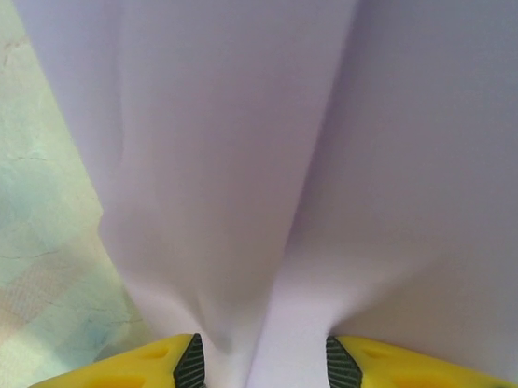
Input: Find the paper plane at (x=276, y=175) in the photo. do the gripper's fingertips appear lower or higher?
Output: lower
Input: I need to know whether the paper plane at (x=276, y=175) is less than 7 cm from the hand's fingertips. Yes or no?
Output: yes
